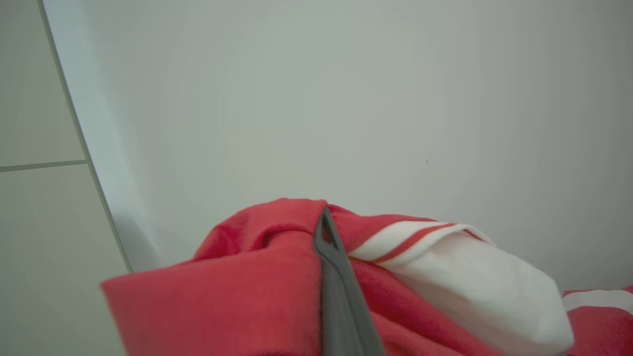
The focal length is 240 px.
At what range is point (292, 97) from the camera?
681mm

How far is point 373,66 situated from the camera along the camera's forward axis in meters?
0.592

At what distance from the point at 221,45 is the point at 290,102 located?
0.238 m

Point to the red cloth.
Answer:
(223,296)

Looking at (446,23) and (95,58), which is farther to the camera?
(95,58)

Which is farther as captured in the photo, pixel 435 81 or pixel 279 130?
pixel 279 130

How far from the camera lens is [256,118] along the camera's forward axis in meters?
0.735

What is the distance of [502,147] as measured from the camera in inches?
21.05

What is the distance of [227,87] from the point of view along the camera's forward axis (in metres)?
0.722

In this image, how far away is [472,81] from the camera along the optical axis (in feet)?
1.730

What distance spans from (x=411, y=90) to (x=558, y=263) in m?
0.543

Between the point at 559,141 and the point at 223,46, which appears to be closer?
the point at 559,141

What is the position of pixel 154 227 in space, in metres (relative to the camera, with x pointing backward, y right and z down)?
(-0.889, -0.604, 0.114)

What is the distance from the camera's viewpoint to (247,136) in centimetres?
75.9

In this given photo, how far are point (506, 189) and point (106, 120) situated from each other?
1085 mm

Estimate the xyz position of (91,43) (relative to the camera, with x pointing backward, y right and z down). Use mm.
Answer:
(-602, -599, -408)

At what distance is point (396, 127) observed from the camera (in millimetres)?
606

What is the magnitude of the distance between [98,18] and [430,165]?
935mm
